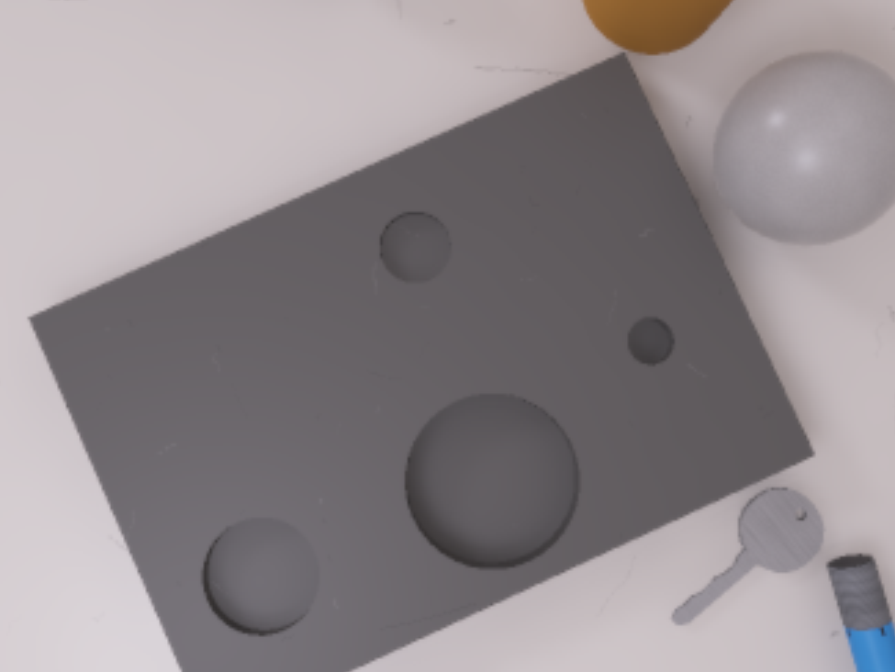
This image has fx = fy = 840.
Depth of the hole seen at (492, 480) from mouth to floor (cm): 1.0
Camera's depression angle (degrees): 86
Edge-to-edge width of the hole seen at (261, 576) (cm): 3.6
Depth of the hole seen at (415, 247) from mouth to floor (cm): 0.4
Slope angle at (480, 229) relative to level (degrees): 0
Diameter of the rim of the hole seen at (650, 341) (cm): 1.5
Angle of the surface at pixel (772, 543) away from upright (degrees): 90
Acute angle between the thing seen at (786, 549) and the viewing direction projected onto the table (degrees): 43
